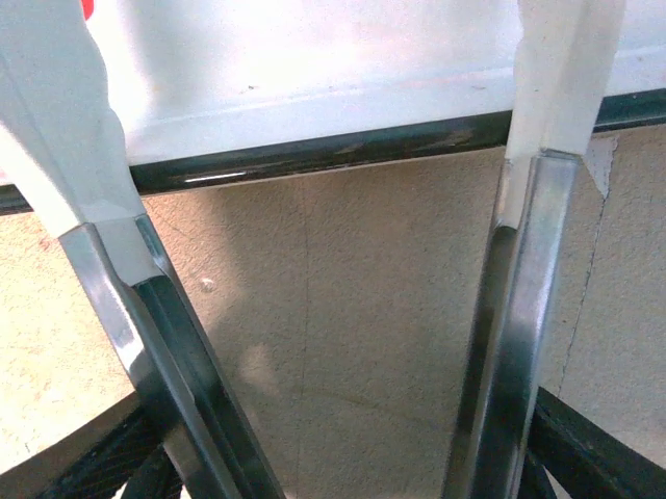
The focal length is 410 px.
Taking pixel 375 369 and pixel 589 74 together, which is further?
pixel 375 369

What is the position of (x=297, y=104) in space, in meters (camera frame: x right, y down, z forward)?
(-0.008, -0.033, 0.093)

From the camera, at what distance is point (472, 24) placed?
0.304ft

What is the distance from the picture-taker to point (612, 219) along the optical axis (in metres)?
0.094

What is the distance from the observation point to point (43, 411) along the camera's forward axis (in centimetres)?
10.3

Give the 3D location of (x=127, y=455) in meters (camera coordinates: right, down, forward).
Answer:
(-0.034, 0.034, 0.067)

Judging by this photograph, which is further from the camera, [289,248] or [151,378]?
[289,248]

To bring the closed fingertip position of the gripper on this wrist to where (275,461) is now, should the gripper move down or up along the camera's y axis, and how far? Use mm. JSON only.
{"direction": "down", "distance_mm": 20}

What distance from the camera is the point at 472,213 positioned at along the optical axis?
0.096 m

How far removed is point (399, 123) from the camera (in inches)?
3.22

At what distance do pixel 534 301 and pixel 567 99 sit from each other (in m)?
0.033

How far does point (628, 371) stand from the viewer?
9.4 cm

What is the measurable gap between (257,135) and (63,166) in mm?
36

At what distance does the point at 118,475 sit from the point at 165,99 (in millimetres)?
78

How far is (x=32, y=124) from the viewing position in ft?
0.207

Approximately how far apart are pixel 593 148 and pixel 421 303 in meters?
0.054

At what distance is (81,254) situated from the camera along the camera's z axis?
0.066m

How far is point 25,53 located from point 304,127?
49mm

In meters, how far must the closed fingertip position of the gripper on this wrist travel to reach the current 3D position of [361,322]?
0.016

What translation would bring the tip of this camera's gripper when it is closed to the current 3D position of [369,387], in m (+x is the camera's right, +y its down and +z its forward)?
(0.007, 0.001, 0.002)

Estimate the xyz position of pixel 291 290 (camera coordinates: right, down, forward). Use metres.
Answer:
(-0.010, 0.011, 0.099)

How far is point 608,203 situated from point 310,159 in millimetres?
70

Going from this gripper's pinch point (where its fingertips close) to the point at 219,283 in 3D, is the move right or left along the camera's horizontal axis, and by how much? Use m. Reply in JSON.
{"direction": "left", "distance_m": 0.030}

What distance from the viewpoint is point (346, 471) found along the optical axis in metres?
0.098

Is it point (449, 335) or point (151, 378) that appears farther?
point (449, 335)
